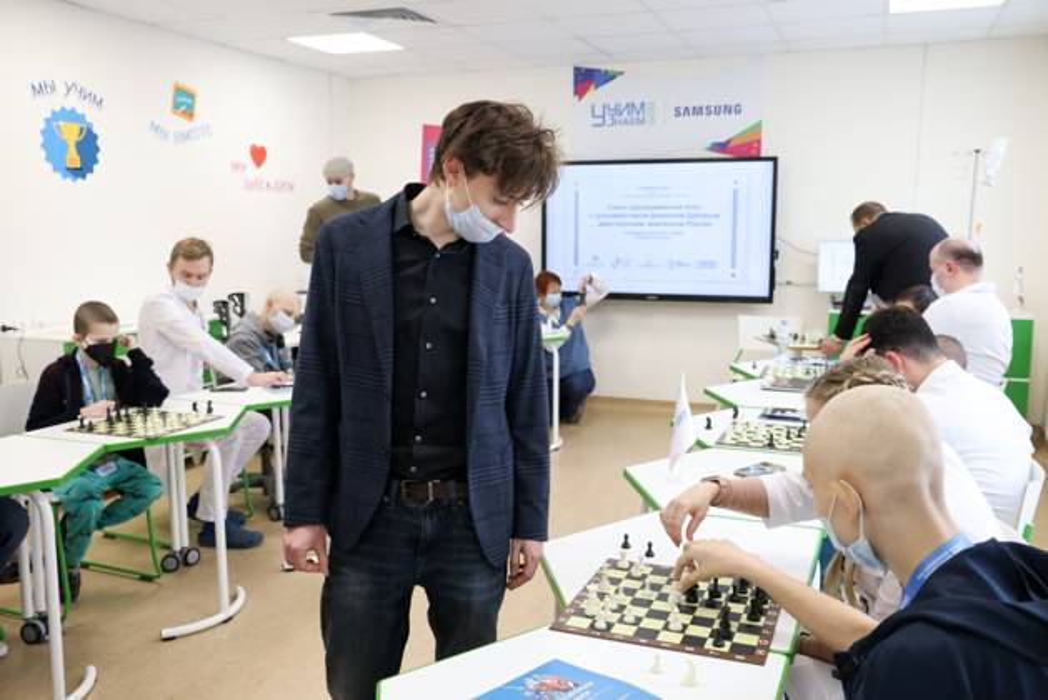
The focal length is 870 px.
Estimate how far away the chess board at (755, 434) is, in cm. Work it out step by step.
Edges: (722, 432), (803, 438)
Physical span: about 29.4 cm
Apparent span = sqrt((803 - 722)^2 + (438 - 432)^2) = 81 px
Depth = focal length * physical span / apparent span = 870 * 29.4 / 81 = 315.8 cm
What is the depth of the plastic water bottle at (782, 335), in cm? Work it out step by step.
Edges: (783, 318), (784, 354)
Physical span: about 22.7 cm
Apparent span = sqrt((784 - 783)^2 + (354 - 318)^2) = 36 px
Depth = focal length * physical span / apparent span = 870 * 22.7 / 36 = 548.6 cm
